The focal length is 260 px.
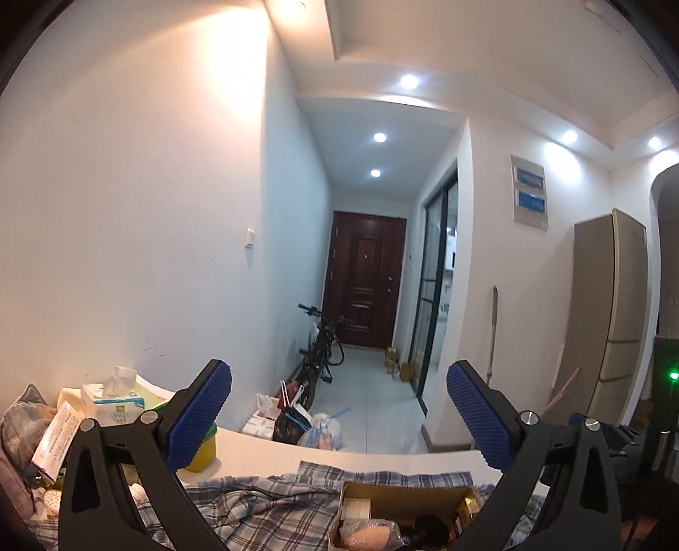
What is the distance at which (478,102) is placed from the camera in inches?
51.89

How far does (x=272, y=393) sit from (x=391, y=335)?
2.625 m

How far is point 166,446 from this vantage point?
2.19 inches

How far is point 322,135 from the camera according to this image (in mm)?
2238

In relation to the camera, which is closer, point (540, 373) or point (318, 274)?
point (540, 373)

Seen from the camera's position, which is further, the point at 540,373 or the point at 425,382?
the point at 425,382

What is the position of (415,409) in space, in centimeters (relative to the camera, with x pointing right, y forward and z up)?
(71.4, 219.2, -115.9)

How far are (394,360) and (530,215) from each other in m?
2.518

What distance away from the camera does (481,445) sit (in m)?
0.070

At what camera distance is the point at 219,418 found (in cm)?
109.3

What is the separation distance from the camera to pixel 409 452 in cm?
151.3

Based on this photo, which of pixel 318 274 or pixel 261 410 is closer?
pixel 261 410

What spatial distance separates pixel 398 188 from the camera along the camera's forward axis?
343.0 centimetres

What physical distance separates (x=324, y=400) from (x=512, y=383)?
161.5cm

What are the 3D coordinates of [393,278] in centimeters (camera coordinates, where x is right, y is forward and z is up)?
(87.3, 418.0, 12.9)

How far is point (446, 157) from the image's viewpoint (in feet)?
6.674

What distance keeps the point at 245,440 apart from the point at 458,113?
7.015 feet

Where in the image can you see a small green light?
[674,375]
